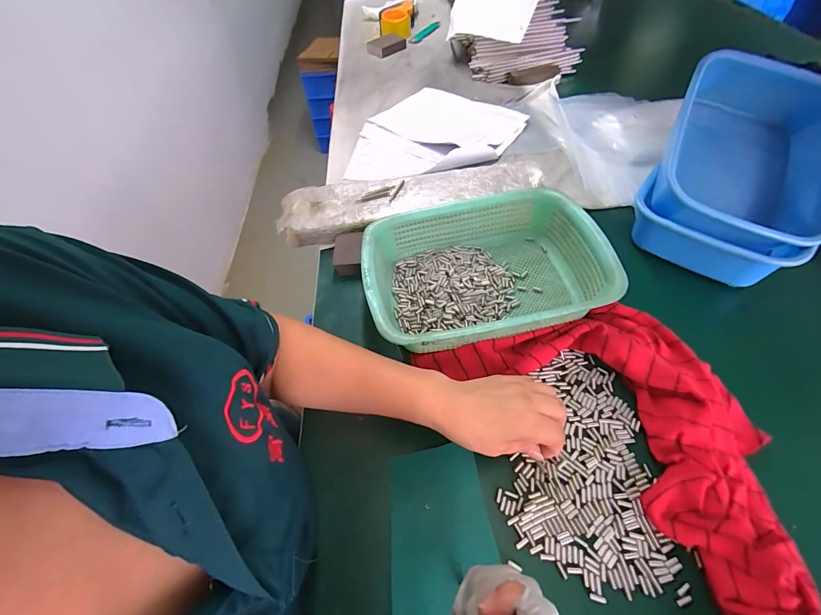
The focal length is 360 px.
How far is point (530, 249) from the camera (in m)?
0.44
